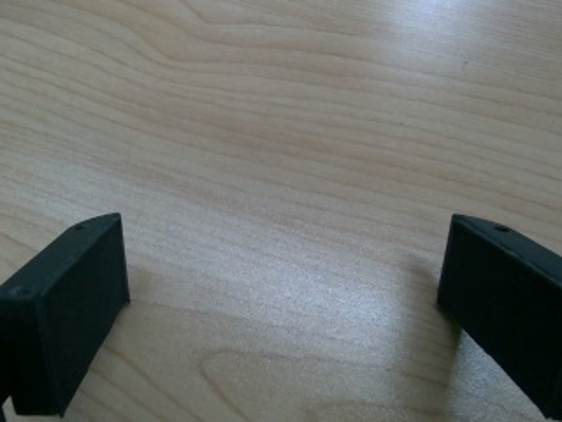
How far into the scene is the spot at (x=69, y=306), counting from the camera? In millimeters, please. approximately 63 mm
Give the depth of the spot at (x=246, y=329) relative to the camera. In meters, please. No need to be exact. approximately 0.10 m
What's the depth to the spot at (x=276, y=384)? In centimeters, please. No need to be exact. approximately 9 cm
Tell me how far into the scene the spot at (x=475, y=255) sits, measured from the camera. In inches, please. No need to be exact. approximately 3 in
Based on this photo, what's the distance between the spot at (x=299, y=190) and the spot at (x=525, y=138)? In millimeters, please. approximately 80 mm
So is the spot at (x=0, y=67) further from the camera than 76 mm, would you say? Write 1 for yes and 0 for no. 1
